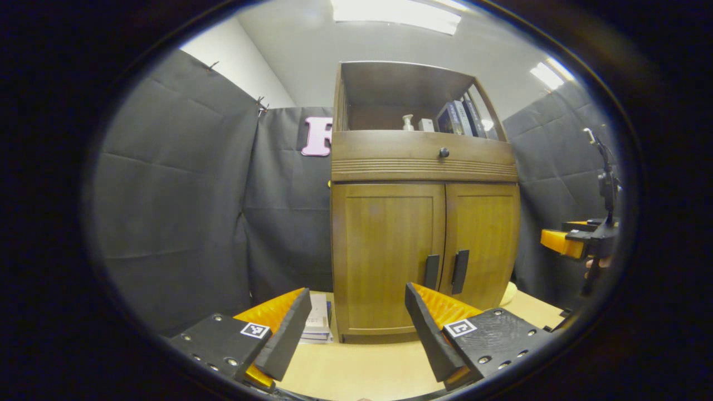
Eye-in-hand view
nearest pick (the point at (x=314, y=120), the point at (x=424, y=101)): point at (x=424, y=101)
deeper object, the point at (x=252, y=118) vs the point at (x=395, y=187): point at (x=252, y=118)
the point at (x=441, y=274) z-depth (mm): 417
Euclidean distance the point at (x=424, y=101) to the point at (x=252, y=118) (mm): 1100
